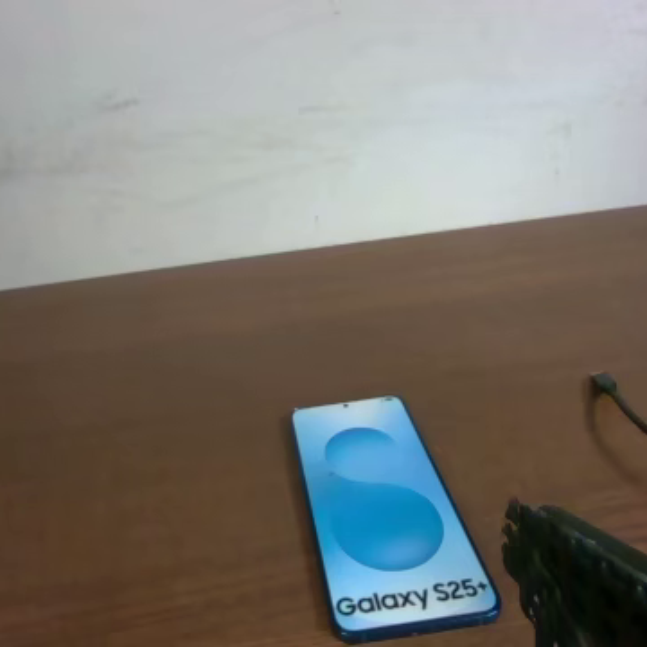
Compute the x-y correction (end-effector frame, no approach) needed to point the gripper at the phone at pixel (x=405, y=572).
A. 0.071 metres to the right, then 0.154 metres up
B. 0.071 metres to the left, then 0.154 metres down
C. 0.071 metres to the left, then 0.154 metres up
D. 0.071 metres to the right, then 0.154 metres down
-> D.
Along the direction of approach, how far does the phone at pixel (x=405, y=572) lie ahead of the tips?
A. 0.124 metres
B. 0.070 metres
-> A.
